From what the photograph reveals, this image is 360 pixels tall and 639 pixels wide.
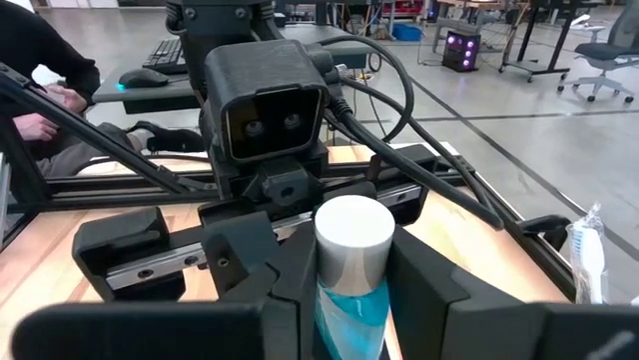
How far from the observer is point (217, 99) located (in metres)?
0.132

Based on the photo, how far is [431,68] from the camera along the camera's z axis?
4.529m

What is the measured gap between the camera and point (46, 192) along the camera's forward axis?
509 millimetres

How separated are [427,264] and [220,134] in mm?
104

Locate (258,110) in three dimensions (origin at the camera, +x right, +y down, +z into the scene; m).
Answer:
(-0.026, -0.029, 0.135)

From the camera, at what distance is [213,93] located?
136mm

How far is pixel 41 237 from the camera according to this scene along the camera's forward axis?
0.468 m

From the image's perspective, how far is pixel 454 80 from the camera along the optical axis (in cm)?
409.0

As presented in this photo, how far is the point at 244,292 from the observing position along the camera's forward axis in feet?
0.201

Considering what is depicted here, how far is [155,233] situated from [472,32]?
5.113 metres

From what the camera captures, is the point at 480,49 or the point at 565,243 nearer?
the point at 565,243

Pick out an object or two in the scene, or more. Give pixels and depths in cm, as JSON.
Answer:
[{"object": "white cap", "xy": [353, 232], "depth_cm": 8.9}]

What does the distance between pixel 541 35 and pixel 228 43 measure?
5.904 m

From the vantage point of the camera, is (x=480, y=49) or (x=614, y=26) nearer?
(x=614, y=26)

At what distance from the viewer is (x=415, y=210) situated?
0.685 ft

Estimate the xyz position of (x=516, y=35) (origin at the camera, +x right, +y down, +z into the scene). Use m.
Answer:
(2.888, -2.125, 4.703)

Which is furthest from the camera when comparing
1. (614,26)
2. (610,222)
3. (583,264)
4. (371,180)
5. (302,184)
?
(614,26)
